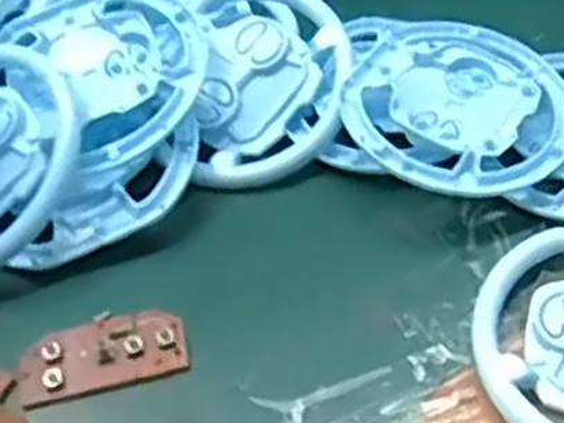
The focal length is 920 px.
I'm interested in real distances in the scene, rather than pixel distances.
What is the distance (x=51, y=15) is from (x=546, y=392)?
0.282 metres

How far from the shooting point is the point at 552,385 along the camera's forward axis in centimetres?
33.0

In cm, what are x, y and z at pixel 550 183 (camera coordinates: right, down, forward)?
(11.7, -1.2, 39.0)

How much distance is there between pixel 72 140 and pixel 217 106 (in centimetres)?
6.8

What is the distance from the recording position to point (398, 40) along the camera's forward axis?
0.430m

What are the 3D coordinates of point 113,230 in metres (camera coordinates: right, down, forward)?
(-0.068, 0.007, 0.389)

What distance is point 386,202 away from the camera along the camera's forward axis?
1.313ft

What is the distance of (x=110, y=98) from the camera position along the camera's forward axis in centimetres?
41.1

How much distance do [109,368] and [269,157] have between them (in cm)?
11.7

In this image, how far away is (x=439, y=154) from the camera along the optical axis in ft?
1.249

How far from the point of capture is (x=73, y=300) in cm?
39.7

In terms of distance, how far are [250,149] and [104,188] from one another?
0.066 meters

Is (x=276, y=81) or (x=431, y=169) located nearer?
(x=431, y=169)

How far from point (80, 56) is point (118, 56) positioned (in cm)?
1.7

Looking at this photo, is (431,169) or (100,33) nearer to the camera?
(431,169)

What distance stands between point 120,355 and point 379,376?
9.8 centimetres

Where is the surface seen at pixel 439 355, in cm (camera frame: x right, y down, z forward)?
(6.0, 5.5, 34.9)

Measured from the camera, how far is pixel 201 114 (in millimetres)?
419

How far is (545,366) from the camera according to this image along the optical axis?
333mm

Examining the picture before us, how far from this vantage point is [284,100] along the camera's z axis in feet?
1.391
